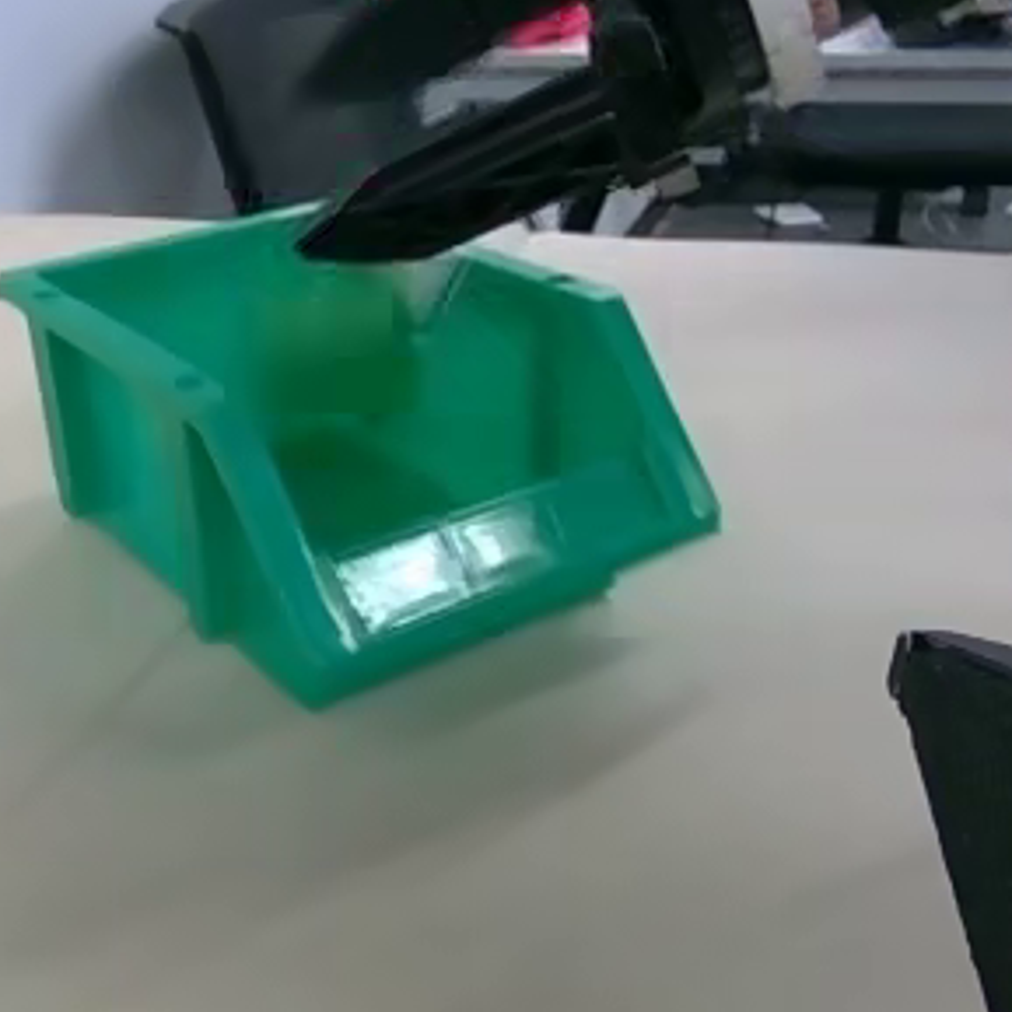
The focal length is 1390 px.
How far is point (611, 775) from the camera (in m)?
0.297
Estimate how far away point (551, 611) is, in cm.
34.8
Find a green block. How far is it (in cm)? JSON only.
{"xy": [379, 467], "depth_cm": 43.5}
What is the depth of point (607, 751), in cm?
30.5
